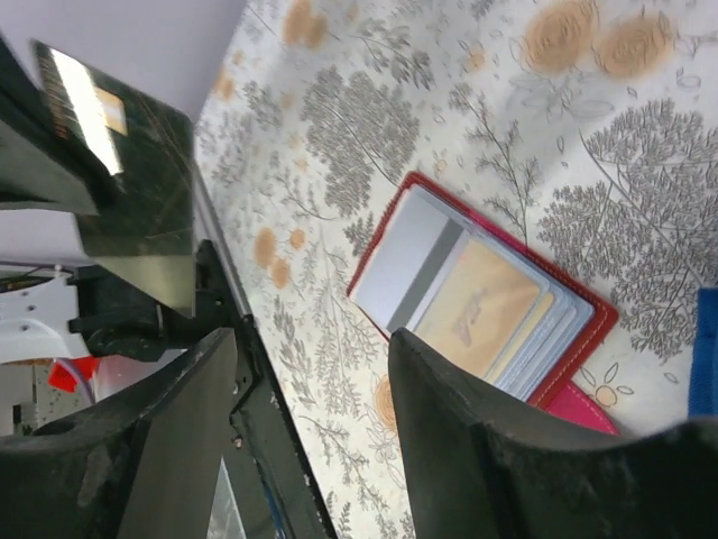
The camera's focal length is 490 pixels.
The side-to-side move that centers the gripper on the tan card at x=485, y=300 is 9.4 centimetres to the right.
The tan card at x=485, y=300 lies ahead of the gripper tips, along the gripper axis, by 7.6 centimetres.
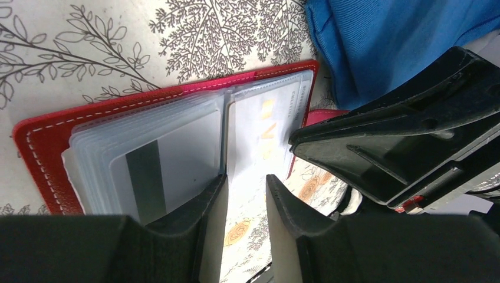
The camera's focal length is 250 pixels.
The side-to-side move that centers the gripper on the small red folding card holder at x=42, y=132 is 6.6 centimetres to the left.
